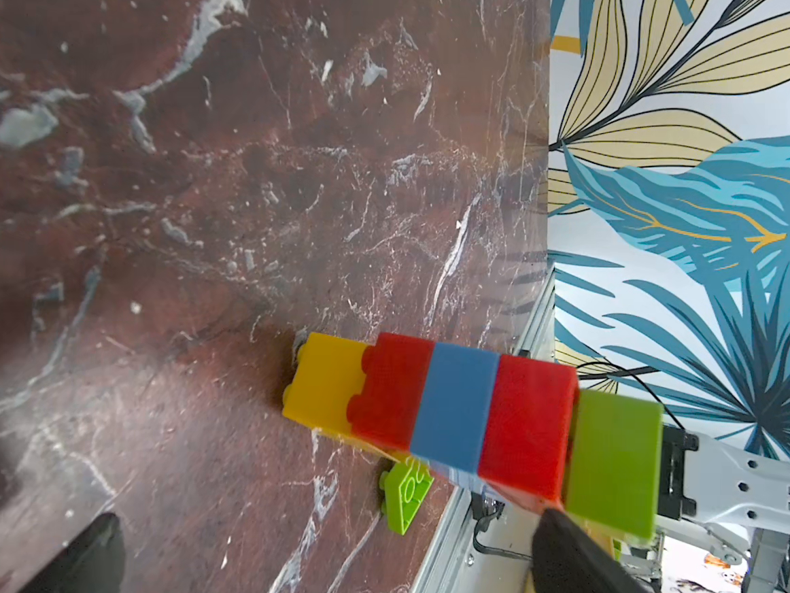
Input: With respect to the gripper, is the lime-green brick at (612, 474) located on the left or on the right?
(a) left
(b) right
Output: b
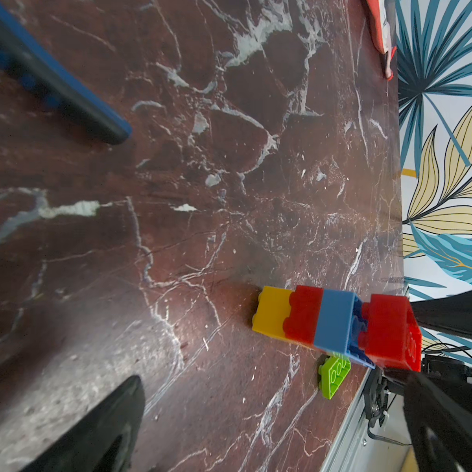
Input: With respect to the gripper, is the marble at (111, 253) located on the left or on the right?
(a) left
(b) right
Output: a
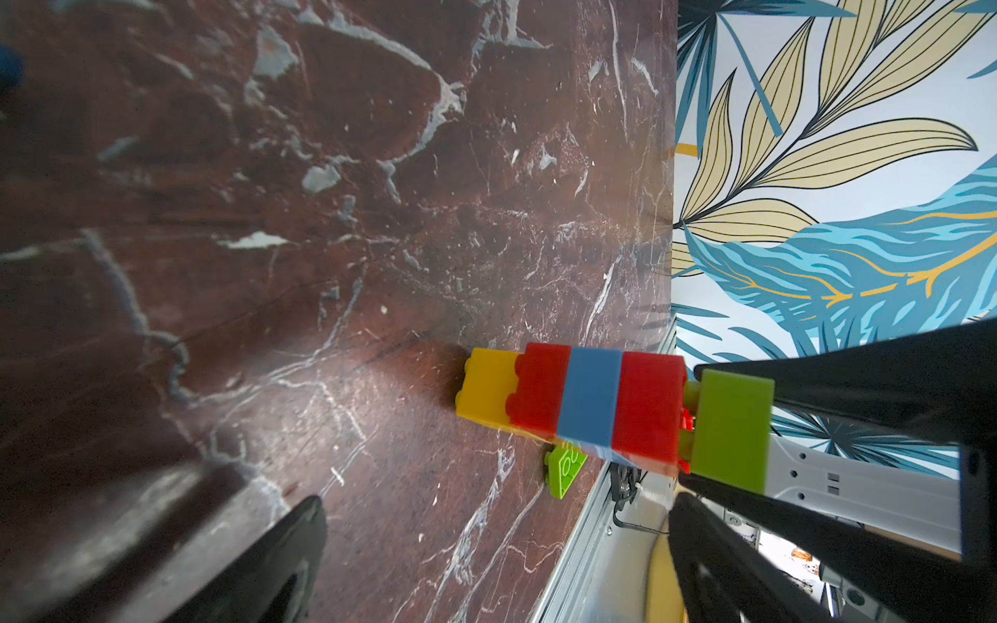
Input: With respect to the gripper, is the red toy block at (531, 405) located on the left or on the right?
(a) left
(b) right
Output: b
